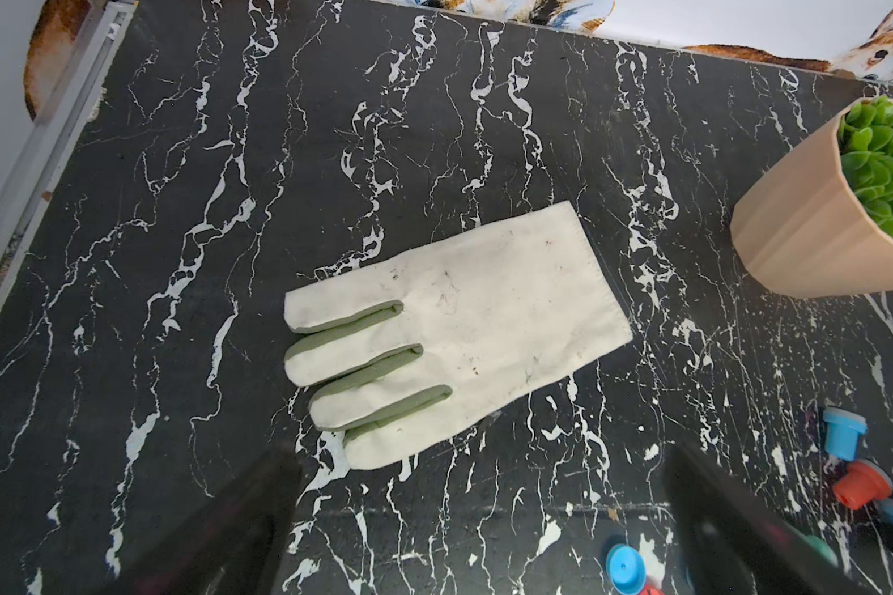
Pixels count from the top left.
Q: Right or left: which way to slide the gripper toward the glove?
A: Left.
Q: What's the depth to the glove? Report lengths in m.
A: 0.296 metres.
